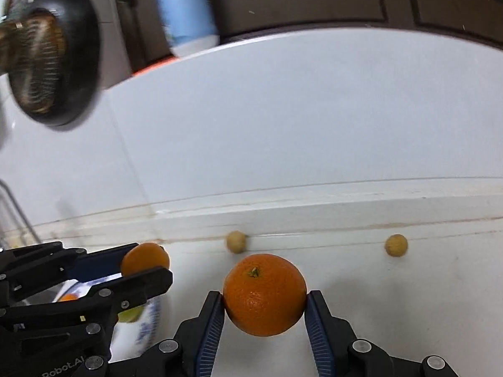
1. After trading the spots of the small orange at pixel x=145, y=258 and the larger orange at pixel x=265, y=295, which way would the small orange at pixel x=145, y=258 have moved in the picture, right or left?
right
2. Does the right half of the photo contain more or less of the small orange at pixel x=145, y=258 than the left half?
less
